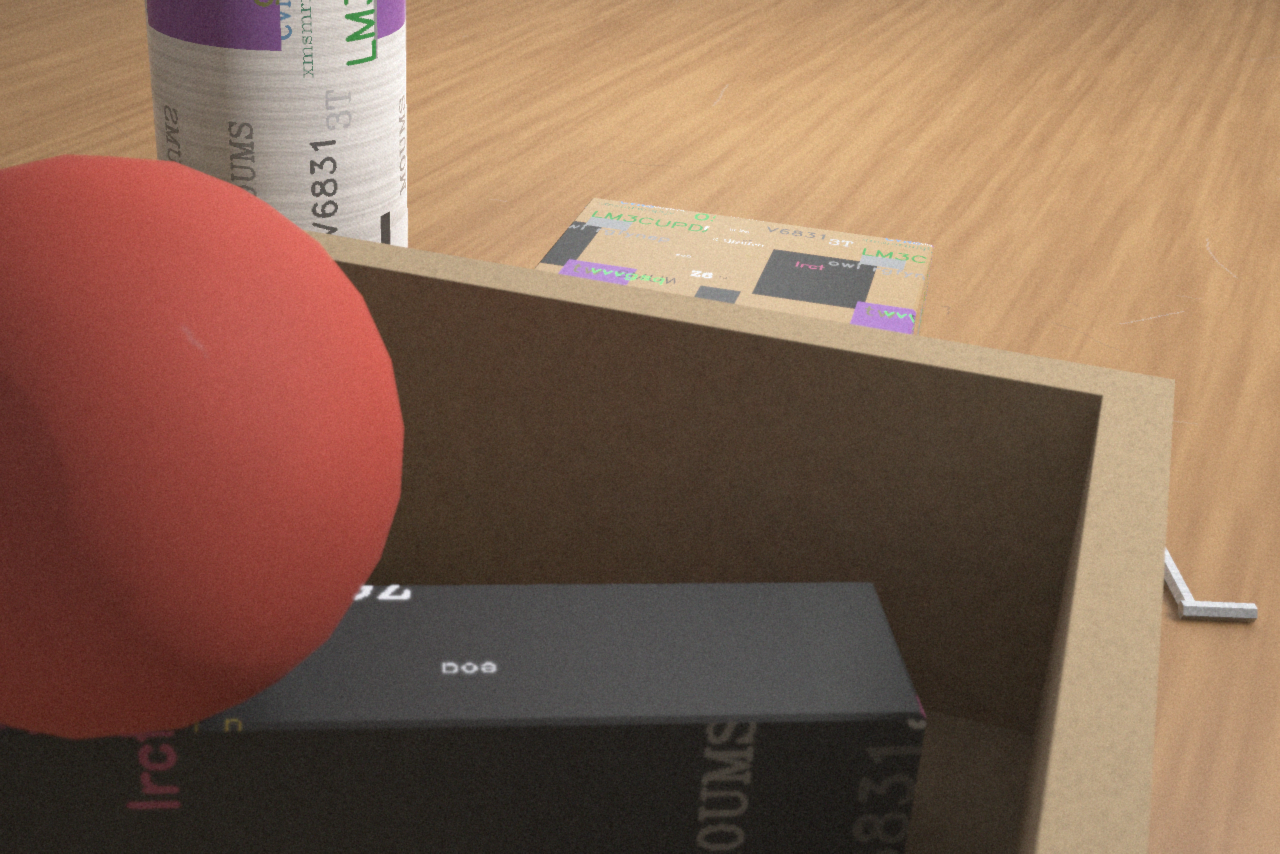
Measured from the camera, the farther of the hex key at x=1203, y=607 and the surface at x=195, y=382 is the hex key at x=1203, y=607.
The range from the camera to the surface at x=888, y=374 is 0.30 metres.
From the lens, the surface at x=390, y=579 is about 0.35 metres away.
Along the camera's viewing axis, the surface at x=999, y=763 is 0.31 metres out.
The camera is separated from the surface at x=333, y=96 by 0.44 metres.
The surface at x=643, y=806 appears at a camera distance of 0.25 metres.
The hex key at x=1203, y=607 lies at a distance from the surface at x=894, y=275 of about 0.10 metres.
